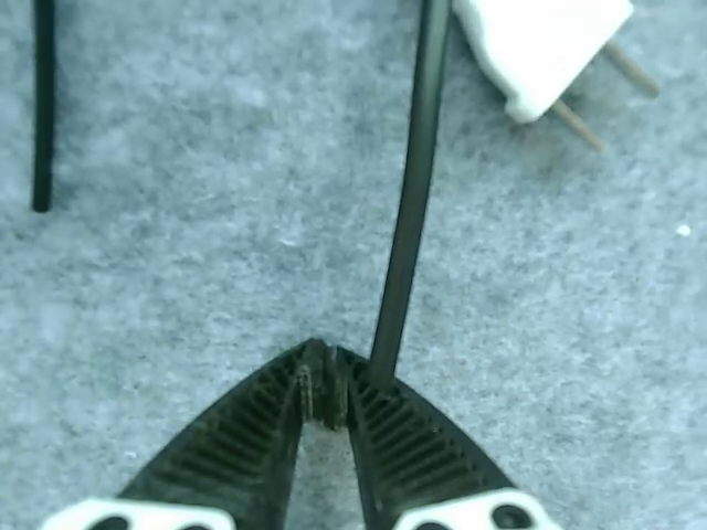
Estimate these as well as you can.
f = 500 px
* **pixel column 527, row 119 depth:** 0.092 meters
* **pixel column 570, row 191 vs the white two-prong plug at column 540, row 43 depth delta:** 0.021 meters
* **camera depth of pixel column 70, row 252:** 0.108 meters
